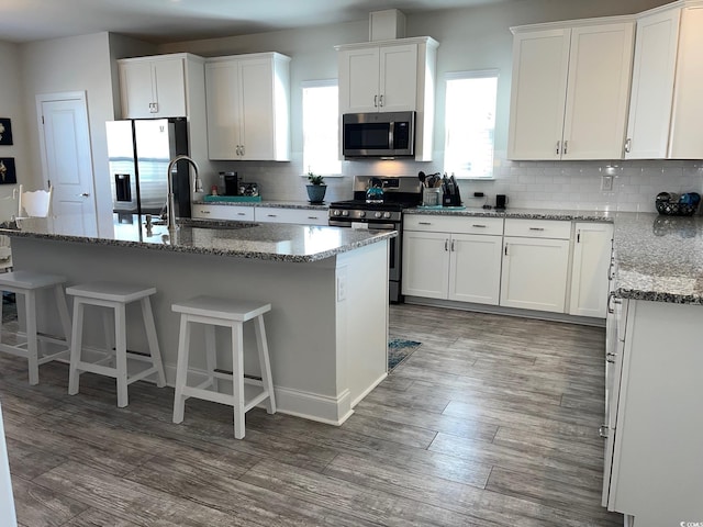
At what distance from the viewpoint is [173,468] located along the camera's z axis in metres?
2.23

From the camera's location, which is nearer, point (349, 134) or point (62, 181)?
point (349, 134)

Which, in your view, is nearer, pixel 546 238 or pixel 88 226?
pixel 88 226

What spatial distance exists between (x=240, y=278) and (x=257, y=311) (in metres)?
0.33

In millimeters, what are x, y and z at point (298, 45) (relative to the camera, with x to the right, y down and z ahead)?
(-569, -2327, 5594)

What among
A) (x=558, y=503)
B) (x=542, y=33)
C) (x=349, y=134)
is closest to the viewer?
(x=558, y=503)

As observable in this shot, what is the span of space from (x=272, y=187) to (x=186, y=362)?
12.0 feet

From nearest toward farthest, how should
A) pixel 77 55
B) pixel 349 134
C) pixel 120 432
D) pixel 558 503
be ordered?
pixel 558 503, pixel 120 432, pixel 349 134, pixel 77 55

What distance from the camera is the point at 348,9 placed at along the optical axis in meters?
4.82

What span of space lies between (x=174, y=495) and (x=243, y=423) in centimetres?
49

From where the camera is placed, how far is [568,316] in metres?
4.36

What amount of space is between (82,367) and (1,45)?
17.7 ft

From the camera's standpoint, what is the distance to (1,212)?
496 centimetres

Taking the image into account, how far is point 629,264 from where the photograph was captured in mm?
2064

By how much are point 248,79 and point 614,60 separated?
11.4 ft

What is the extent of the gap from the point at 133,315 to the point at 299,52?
3.60 metres

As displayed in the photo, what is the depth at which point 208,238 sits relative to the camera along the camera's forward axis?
8.91 feet

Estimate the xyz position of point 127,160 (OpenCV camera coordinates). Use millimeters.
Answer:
(-2417, -1111, 5668)

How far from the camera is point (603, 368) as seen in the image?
133 inches

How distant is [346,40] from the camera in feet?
17.5

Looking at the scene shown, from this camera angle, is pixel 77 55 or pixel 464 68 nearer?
pixel 464 68

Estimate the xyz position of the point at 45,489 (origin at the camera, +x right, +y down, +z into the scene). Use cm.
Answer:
(-122, 90, 208)

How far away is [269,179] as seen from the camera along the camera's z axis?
5980 mm
